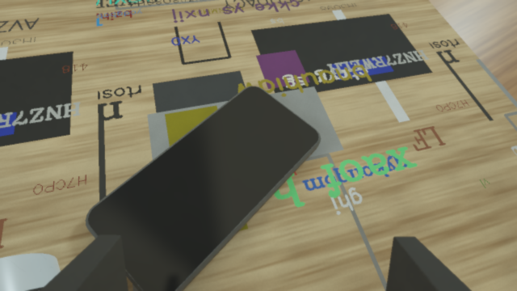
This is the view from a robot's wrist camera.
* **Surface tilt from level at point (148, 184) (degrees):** 0
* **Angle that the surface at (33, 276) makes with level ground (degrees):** 63
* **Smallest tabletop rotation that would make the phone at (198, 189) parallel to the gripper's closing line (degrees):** 48
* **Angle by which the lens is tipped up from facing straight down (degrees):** 30
